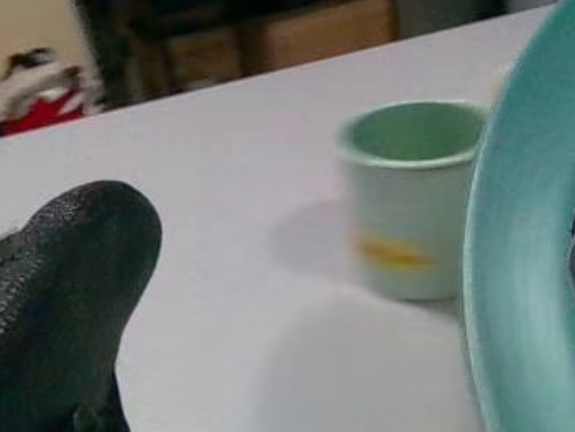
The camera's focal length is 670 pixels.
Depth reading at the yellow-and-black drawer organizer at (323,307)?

not in frame

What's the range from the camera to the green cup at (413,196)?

approx. 32.2 centimetres

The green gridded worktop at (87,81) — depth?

not in view

